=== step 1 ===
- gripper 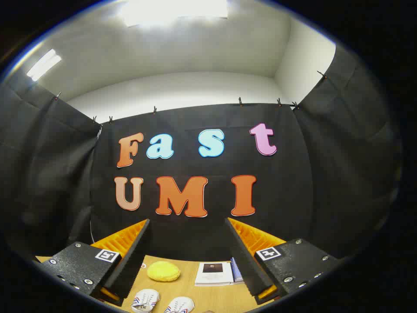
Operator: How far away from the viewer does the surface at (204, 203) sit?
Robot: 886 millimetres
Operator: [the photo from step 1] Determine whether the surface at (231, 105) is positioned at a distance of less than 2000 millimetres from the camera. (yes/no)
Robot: yes
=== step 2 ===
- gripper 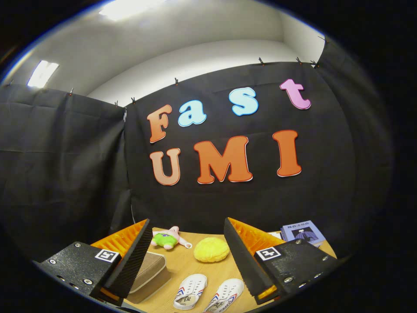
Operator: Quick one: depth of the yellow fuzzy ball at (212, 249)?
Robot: 473 millimetres
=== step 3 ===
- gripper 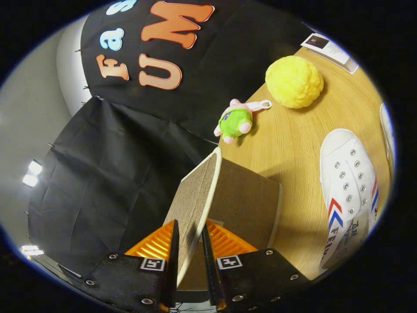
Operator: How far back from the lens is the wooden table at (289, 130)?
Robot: 321 millimetres
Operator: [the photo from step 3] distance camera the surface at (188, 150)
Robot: 1103 millimetres
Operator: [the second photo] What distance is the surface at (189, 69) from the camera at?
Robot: 1584 millimetres
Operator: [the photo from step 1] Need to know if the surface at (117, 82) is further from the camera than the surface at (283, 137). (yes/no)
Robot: yes
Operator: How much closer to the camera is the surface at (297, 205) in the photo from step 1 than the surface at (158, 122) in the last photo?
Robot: 324 millimetres
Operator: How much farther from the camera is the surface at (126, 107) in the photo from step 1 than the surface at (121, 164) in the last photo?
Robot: 916 millimetres
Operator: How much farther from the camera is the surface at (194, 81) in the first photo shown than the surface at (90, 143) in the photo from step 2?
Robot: 1081 millimetres
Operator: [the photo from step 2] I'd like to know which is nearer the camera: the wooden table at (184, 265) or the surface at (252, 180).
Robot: the wooden table at (184, 265)
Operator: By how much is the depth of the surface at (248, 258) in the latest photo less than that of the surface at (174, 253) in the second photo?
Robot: 497 millimetres
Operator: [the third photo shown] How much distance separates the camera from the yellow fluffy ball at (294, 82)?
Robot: 208 millimetres
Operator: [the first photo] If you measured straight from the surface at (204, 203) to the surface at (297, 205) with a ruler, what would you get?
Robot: 660 millimetres
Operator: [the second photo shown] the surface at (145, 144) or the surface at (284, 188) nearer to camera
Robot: the surface at (284, 188)
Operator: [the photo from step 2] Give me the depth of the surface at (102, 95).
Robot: 2165 millimetres
